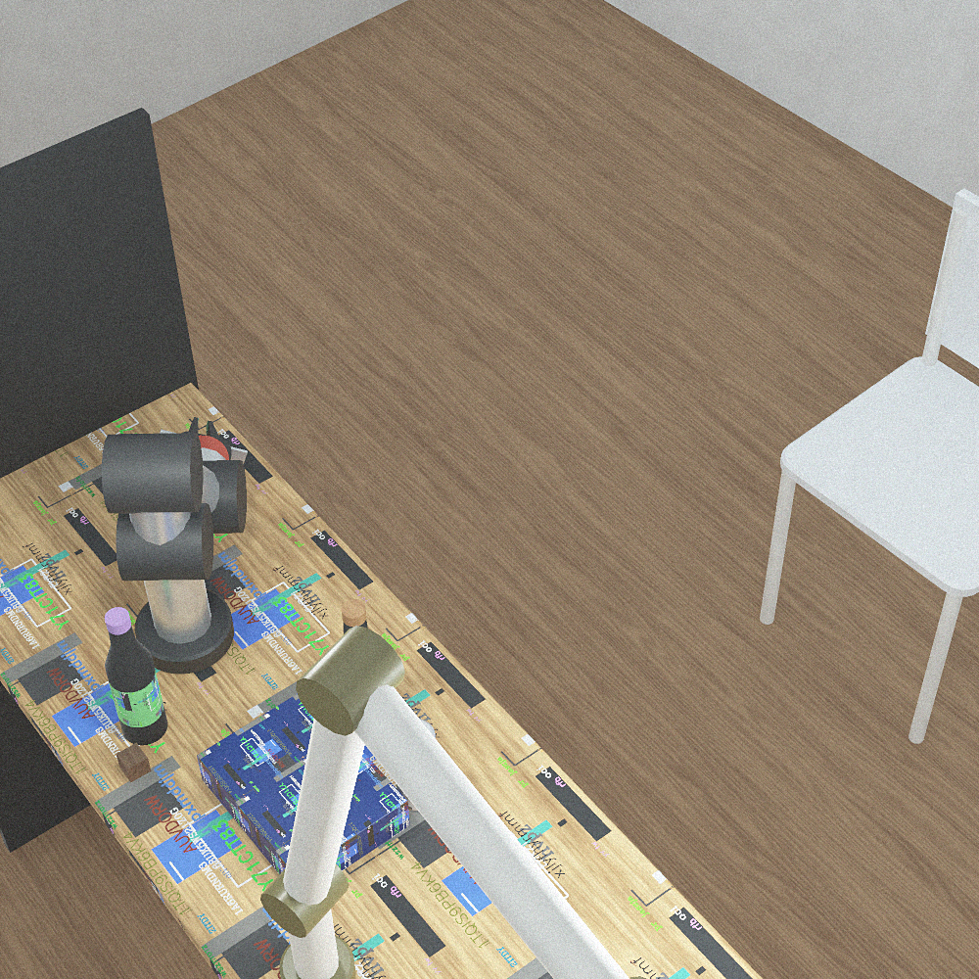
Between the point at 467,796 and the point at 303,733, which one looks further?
the point at 303,733

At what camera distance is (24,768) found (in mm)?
3183

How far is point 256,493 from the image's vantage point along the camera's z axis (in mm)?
2711

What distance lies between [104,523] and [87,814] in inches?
34.86

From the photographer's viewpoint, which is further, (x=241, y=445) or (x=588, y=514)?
(x=588, y=514)

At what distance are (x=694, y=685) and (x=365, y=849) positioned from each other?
1366mm

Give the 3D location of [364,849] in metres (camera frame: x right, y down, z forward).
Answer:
(-0.155, 0.446, 2.281)

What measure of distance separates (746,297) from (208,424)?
6.336 ft

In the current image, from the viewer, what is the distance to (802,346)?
417.5 centimetres

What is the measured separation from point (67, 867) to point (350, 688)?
6.097 ft

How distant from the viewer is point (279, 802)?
2.280m

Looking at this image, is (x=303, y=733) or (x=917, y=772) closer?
(x=303, y=733)

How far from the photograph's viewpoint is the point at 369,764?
2.316 m

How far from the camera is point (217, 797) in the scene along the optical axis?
2.346m

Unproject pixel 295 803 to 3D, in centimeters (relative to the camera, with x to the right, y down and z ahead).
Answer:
(-24.1, 38.8, 227.8)

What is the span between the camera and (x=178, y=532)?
2.334 meters

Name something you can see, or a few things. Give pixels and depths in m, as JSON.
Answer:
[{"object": "cube", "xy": [133, 762], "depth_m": 2.356}]

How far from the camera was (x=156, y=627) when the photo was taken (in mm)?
2481
